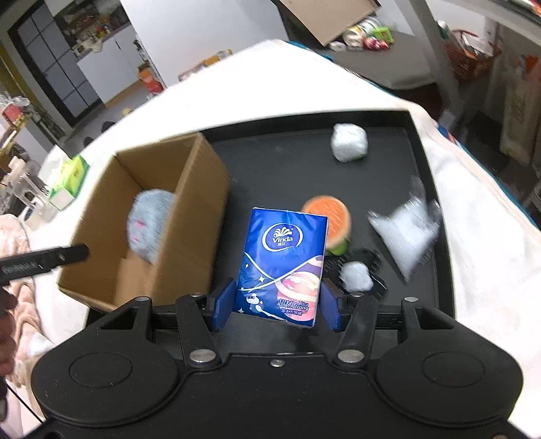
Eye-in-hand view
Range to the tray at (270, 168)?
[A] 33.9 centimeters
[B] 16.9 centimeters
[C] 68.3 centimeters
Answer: [A] 33.9 centimeters
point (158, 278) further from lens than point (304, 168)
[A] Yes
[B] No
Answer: [B] No
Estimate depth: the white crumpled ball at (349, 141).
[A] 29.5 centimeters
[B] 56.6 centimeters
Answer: [A] 29.5 centimeters
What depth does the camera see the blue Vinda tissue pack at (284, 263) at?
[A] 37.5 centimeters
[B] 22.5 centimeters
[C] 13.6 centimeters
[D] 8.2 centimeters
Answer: [C] 13.6 centimeters
